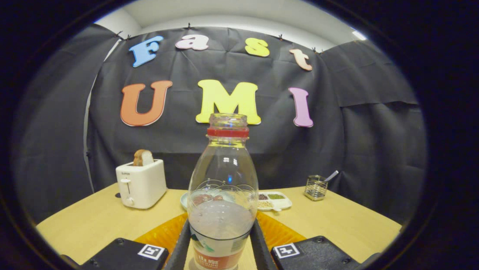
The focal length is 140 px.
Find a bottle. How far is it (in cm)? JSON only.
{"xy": [221, 207], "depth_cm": 9.1}
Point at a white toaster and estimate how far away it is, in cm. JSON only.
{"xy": [142, 184], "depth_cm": 42.4}
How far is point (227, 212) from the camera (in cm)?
9.1
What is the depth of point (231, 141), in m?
0.097
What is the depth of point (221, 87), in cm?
71.4
